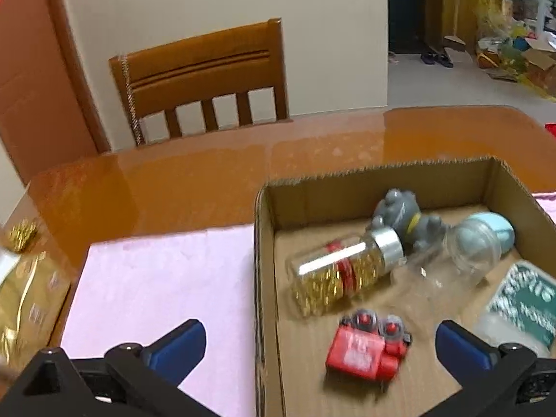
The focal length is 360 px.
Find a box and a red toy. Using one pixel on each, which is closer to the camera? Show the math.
Box: at (552, 72), depth ≈ 229.3 cm
Red toy: at (369, 346), depth ≈ 23.7 cm
Depths: 23.7 < 229.3
Closer to the camera: red toy
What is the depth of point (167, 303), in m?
0.324
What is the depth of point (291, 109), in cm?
205.8
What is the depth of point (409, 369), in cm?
25.2
